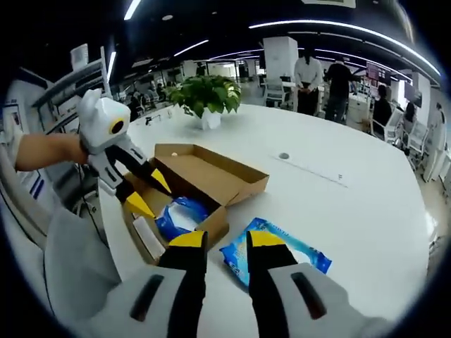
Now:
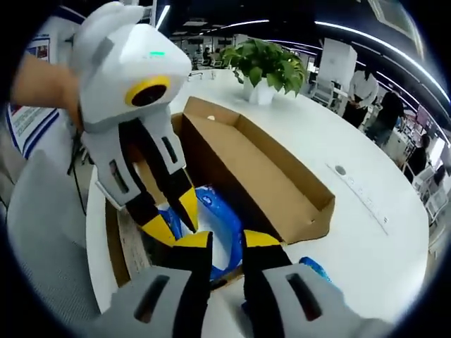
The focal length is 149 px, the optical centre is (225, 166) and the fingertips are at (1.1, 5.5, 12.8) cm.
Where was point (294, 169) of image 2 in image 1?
[239, 169]
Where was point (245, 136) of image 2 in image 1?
[202, 159]
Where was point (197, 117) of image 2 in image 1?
[164, 157]
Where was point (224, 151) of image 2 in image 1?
[186, 173]
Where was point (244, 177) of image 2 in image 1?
[202, 185]
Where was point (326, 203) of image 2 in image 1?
[259, 179]
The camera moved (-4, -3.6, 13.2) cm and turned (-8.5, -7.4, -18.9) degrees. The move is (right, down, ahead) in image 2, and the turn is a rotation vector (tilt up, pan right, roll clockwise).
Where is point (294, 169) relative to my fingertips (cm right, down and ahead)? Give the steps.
Same point in image 1: (239, 169)
Lens distortion: too large to triangulate
Depth: about 26.0 cm
Right of the camera: about 13.0 cm
Down from the camera: about 0.5 cm
From the fingertips = (right, down, depth) - fingertips = (13.0, 0.5, 26.0) - (1.1, 5.5, 12.8) = (11.9, -5.0, 13.2) cm
Would closing now pinch that exact spot? no
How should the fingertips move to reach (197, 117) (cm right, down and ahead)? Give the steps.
Same point in image 1: (164, 157)
Lens distortion: small
With the camera's turn undone = (164, 157) rotated by (8.5, 7.4, 18.9) degrees = (193, 120)
Shift in x = 193 - 197 = -4 px, too small to triangulate
Depth: about 30.3 cm
Right of the camera: about -6.1 cm
Down from the camera: about -10.5 cm
From the fingertips = (right, down, depth) - fingertips = (-6.1, -10.5, 30.3) - (1.1, 5.5, 12.8) = (-7.2, -16.0, 17.5) cm
Would closing now pinch that exact spot? no
